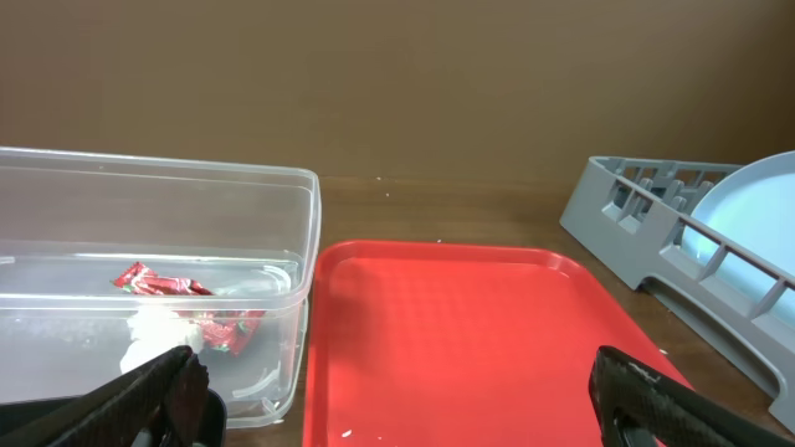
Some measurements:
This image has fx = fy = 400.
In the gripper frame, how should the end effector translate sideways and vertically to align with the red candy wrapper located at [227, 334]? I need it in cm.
Left by 12.2 centimeters, down by 12.7 centimeters.

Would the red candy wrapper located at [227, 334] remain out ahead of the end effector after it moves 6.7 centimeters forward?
Yes.

